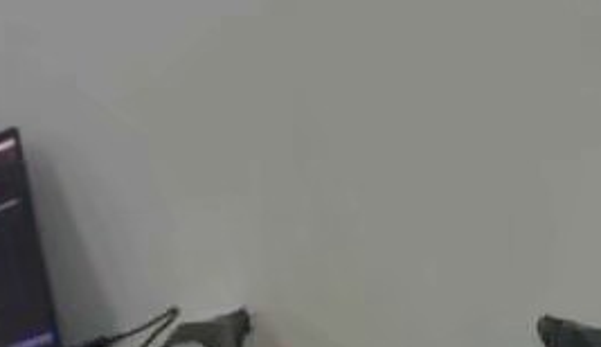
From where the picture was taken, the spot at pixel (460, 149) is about sixty-seven centimetres away.
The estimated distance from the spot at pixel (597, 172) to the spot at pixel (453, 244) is fifteen centimetres.
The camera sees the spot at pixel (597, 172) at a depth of sixty-three centimetres.
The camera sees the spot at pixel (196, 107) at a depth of seventy-five centimetres.
